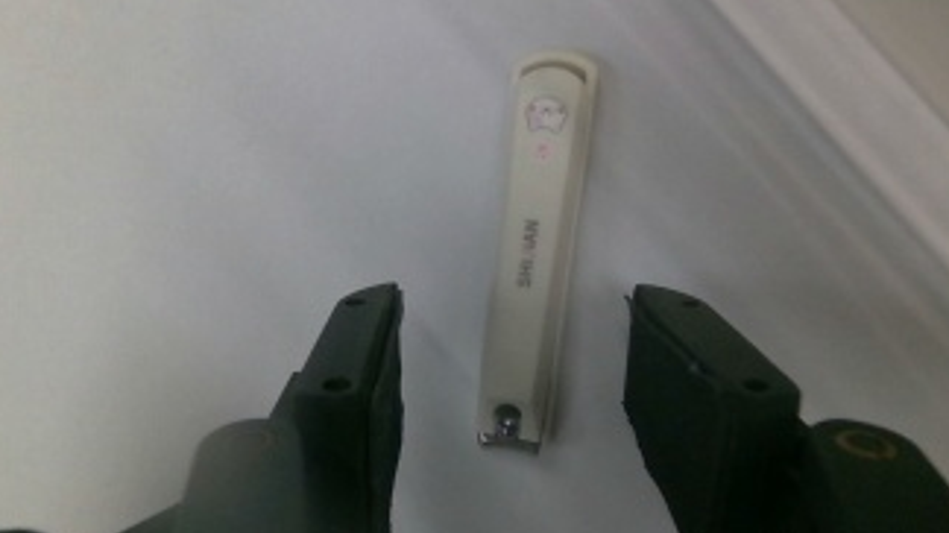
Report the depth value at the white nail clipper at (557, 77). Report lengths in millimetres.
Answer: 117 millimetres
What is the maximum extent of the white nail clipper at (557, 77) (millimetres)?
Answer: 72 millimetres
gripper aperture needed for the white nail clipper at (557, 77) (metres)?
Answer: 0.012 metres
